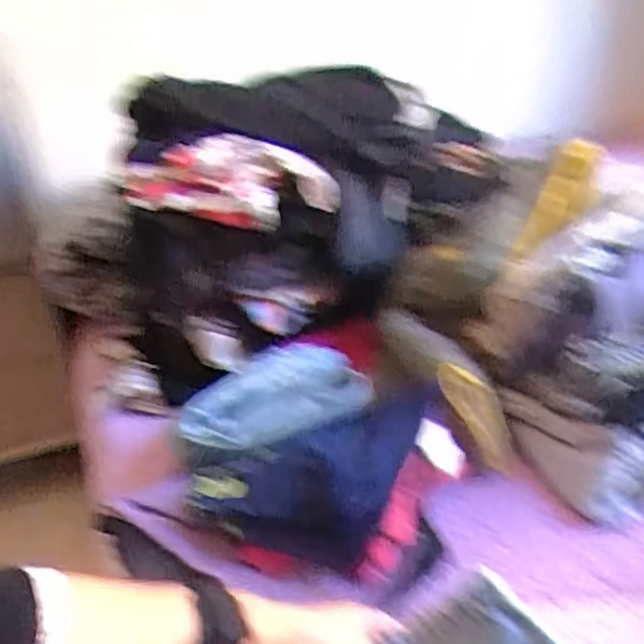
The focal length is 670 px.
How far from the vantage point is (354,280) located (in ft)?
2.781

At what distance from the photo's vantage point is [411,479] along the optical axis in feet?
1.880

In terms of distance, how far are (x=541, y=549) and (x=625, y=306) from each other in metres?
0.248

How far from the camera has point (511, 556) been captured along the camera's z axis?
0.591 m

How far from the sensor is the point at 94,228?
3.305 ft

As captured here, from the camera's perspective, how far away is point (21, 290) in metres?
1.065

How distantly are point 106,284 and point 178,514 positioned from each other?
0.492 meters

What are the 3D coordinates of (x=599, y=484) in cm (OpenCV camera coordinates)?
(25.7, 15.0, 61.9)

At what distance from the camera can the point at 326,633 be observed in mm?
437

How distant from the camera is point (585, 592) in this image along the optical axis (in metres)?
0.559

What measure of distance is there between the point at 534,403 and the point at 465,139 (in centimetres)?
47.5

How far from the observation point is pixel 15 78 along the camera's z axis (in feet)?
3.343

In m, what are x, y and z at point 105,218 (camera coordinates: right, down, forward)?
(-0.336, -0.161, 1.033)

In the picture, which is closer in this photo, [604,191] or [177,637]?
[177,637]

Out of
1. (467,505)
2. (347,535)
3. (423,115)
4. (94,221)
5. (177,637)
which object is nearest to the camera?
(177,637)

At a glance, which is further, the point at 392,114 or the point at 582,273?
the point at 392,114

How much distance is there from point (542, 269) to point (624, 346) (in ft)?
0.365

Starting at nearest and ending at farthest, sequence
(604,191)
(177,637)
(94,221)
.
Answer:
(177,637) → (604,191) → (94,221)

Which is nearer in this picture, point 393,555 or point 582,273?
point 393,555

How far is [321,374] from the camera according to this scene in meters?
0.673

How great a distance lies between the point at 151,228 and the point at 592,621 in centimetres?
64.1

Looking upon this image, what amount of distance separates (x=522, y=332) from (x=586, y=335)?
0.075 meters

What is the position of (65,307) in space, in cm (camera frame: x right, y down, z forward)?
(-41.5, -2.3, 107.8)
